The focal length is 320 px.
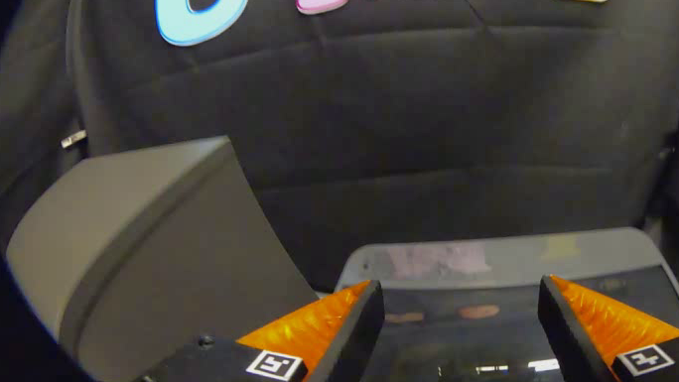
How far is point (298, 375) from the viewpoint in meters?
0.084

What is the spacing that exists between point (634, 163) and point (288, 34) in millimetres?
1139

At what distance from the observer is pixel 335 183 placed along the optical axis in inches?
39.50

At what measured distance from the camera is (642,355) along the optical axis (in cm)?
5.0

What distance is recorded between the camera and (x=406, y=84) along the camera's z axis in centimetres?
78.1

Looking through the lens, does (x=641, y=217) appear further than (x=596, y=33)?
Yes

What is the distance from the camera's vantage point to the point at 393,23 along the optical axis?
703 millimetres

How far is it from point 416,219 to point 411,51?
582 millimetres

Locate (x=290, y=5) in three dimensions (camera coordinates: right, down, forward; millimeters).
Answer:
(-182, -547, 745)

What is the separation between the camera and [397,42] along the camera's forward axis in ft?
2.382

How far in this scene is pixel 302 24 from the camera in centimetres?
76.5

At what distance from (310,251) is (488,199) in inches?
26.62

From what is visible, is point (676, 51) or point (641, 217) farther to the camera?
point (641, 217)

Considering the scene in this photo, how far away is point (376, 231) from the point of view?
107.4 cm

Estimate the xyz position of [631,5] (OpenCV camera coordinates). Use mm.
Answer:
(716, -573, 453)

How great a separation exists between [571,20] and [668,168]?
2.315 feet

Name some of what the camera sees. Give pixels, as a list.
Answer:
- washing machine (503, 259)
- glossy dark lid (474, 363)
